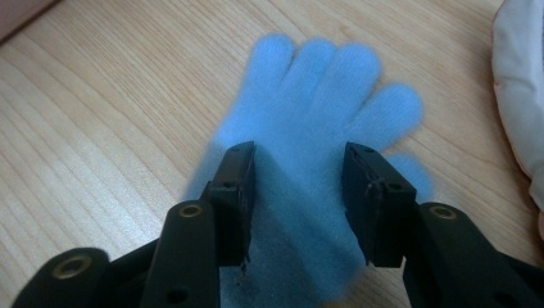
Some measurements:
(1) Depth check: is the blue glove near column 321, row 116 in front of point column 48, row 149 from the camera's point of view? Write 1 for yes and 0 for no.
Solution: 1
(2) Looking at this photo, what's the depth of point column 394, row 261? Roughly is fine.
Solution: From the lens, point column 394, row 261 is about 70 millimetres away.
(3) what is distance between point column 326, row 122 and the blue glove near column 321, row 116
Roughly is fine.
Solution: From point column 326, row 122 to the blue glove near column 321, row 116 it is 3 millimetres.
